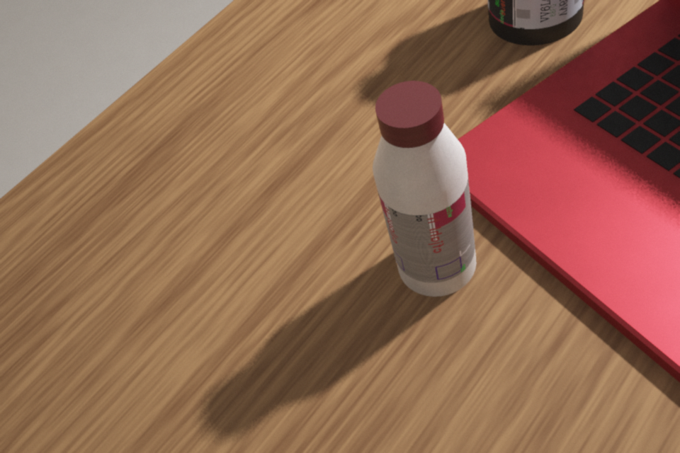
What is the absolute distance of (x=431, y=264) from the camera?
376 millimetres

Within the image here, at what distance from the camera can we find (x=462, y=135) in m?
0.46

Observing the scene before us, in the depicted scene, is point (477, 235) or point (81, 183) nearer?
point (477, 235)

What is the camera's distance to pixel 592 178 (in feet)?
1.36

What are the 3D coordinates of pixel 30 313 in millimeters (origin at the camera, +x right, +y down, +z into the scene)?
(-203, 57, 458)

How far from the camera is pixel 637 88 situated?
0.45m

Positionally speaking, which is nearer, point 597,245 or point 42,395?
point 597,245

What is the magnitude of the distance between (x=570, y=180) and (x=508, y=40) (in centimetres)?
15.0

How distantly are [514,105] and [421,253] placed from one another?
0.497 feet

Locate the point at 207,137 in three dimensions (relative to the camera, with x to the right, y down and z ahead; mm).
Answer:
(-100, -67, 524)

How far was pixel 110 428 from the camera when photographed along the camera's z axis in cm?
39.5

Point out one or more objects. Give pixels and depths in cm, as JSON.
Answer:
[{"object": "bottle", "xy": [423, 190], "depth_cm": 32.9}]

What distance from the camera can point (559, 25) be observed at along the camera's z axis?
1.634ft

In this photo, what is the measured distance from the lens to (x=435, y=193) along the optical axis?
33.0 centimetres

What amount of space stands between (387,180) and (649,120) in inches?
7.76

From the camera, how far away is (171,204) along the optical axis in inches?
19.30

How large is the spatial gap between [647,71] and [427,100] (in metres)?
0.22

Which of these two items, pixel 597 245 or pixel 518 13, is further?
pixel 518 13
